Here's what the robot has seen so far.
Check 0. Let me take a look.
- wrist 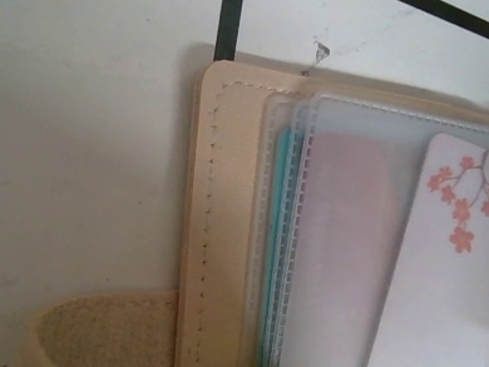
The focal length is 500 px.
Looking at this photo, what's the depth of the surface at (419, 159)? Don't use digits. One hundred two millimetres.
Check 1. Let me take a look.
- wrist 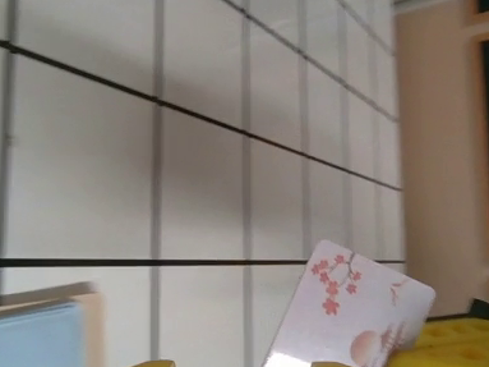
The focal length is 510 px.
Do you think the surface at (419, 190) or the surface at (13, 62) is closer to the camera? The surface at (13, 62).
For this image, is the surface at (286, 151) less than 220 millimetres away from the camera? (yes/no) No.
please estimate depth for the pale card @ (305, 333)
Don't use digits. One hundred sixty-five millimetres.
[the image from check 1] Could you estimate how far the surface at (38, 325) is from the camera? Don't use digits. Two hundred twenty-two millimetres.
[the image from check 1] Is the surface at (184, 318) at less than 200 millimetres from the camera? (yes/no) No.
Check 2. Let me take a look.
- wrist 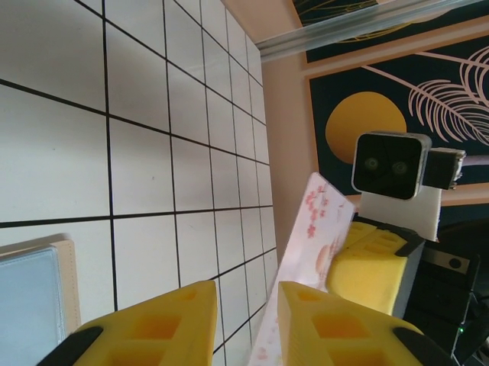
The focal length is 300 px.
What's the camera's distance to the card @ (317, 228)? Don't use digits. One hundred seventeen millimetres.
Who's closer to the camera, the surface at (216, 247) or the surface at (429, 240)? The surface at (429, 240).
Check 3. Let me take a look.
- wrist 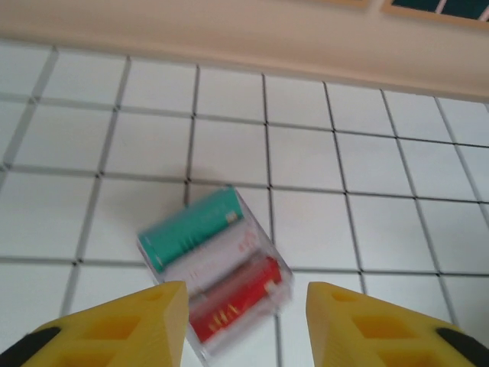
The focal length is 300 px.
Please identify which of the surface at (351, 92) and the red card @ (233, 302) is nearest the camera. The red card @ (233, 302).
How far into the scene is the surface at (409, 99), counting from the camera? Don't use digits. Four hundred ninety-five millimetres.
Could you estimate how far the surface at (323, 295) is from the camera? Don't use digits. Seventy-nine millimetres.
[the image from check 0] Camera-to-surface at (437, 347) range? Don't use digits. One hundred four millimetres.
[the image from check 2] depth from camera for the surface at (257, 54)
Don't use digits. Seven hundred forty-two millimetres.
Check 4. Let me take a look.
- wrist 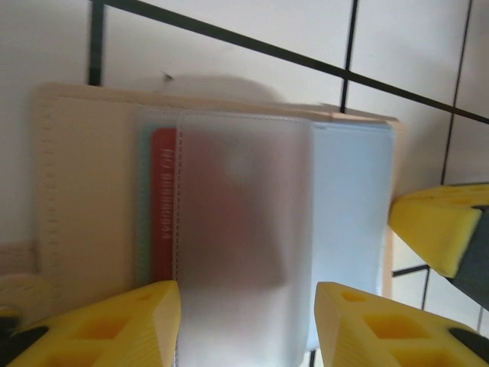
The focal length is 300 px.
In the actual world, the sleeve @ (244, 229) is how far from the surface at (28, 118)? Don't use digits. Sixty-seven millimetres.
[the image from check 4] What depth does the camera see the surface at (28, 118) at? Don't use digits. Seventy-six millimetres.
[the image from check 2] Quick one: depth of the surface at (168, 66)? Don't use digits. Three hundred ninety-four millimetres.
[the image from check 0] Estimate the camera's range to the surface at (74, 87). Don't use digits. Eighty-one millimetres.
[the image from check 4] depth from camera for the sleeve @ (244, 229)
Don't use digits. Ninety-eight millimetres.
